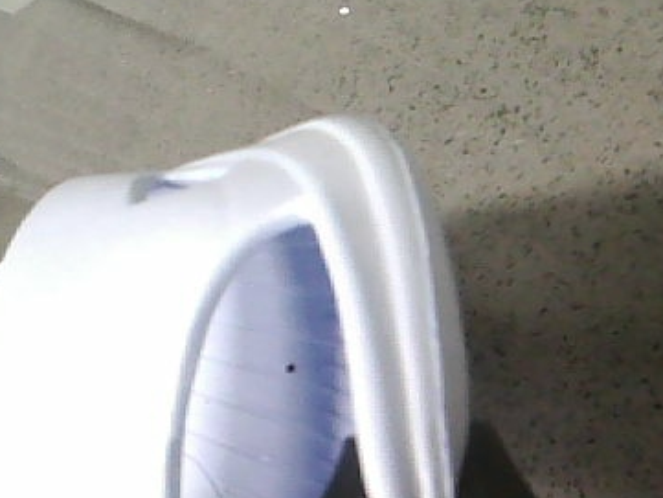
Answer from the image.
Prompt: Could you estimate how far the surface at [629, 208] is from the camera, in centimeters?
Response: Approximately 28.3cm.

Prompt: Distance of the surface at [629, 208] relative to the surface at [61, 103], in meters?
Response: The distance is about 0.630m.

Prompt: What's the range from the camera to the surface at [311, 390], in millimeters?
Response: That's 155mm.

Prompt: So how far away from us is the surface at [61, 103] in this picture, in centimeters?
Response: 80.9cm or so.

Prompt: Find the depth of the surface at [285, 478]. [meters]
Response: 0.154m, roughly.

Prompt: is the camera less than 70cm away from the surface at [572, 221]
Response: Yes.

